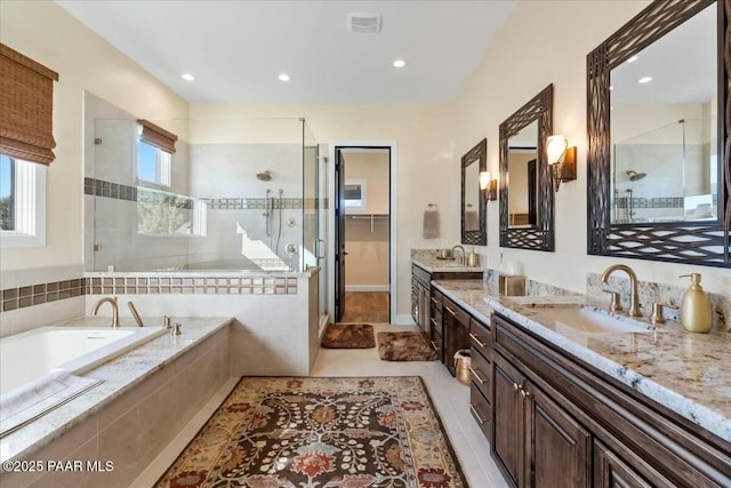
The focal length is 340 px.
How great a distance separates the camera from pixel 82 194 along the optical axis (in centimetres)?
279

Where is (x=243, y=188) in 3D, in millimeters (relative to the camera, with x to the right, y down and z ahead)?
(-1431, -659, 3961)

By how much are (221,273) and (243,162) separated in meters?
1.64

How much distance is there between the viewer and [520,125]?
2.61 metres

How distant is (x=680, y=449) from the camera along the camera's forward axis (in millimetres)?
704

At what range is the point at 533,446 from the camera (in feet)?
4.23

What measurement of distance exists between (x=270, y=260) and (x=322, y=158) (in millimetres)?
1742

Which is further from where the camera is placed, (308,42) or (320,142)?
(320,142)

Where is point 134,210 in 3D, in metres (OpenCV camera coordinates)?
(-2.33, -0.33, 3.40)

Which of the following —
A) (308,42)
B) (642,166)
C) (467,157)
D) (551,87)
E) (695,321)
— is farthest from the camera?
(467,157)

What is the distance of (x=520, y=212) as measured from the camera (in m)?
2.64

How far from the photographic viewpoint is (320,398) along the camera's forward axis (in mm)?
2527

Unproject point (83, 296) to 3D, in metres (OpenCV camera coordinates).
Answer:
(-2.36, 0.44, 2.82)

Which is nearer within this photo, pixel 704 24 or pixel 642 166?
pixel 704 24

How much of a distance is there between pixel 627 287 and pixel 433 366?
1917mm

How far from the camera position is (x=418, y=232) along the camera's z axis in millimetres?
4566

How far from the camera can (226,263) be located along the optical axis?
3391 millimetres

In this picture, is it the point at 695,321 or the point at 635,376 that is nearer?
the point at 635,376

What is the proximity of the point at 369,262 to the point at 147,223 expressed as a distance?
4.51m

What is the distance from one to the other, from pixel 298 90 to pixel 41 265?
307 centimetres

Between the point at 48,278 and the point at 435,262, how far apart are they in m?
3.54

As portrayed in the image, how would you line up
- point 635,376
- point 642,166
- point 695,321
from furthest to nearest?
point 642,166 → point 695,321 → point 635,376

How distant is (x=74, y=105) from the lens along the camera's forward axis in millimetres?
2693
